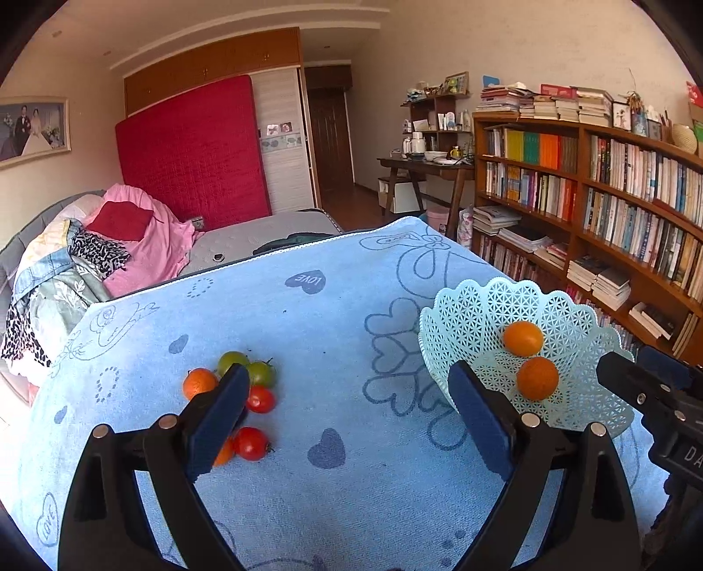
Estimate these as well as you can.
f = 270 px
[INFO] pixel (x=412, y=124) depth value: 229.1 centimeters
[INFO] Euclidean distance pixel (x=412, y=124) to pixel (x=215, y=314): 269.7 centimeters
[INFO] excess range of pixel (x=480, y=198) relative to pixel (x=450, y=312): 137.4 centimeters
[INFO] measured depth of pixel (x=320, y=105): 453.3 centimeters
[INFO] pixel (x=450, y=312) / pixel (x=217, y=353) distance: 27.0 centimeters
